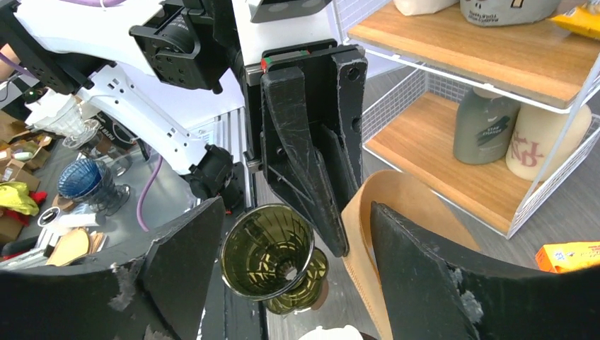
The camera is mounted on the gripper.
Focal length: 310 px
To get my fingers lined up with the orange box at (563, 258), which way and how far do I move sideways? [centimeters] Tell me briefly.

32.4 centimetres to the right, approximately.

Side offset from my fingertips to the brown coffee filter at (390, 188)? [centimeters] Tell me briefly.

Probably 4.5 centimetres to the right.

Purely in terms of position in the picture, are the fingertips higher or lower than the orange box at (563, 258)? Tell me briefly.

In the picture, the fingertips appear higher than the orange box at (563, 258).

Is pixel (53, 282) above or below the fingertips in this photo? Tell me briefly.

Pixel (53, 282) appears below the fingertips in the photo.

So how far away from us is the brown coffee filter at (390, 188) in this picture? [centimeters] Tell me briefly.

14.4 centimetres.

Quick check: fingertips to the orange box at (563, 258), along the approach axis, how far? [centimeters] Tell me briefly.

Around 7.3 centimetres forward.

